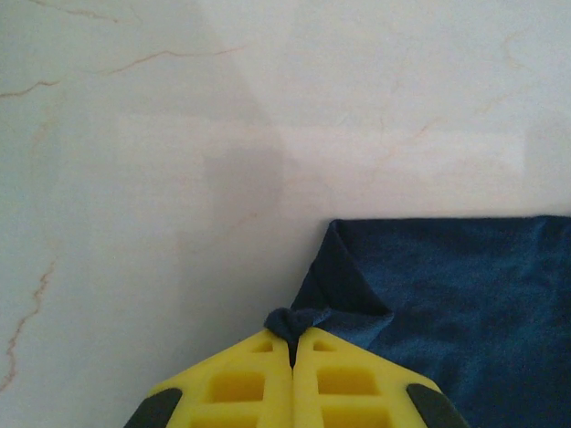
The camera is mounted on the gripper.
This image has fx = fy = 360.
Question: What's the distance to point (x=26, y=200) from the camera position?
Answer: 0.13 m

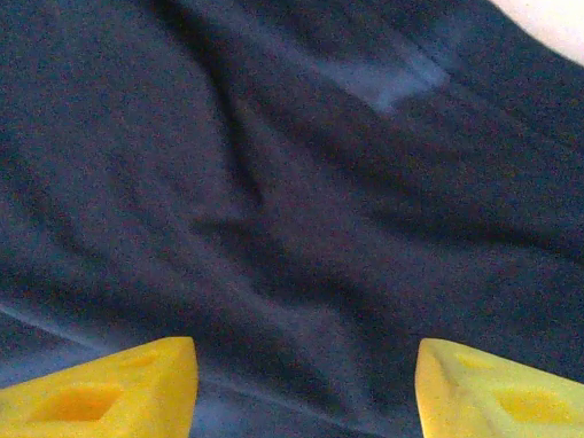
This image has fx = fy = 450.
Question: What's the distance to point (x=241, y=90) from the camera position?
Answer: 0.18 m

